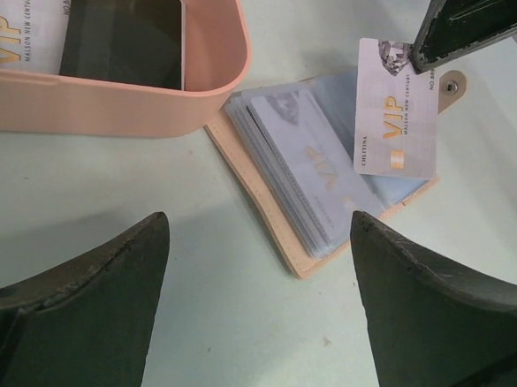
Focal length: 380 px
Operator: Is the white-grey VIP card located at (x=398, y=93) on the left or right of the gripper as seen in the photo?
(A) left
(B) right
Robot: B
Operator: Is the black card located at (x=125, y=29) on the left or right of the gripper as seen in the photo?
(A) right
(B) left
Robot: B
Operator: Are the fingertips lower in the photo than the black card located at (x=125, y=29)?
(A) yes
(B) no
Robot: A
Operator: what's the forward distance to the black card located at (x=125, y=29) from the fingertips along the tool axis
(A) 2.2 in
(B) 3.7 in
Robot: B
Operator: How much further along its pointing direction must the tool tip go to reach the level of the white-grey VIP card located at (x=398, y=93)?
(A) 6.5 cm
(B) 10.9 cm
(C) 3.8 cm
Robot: B
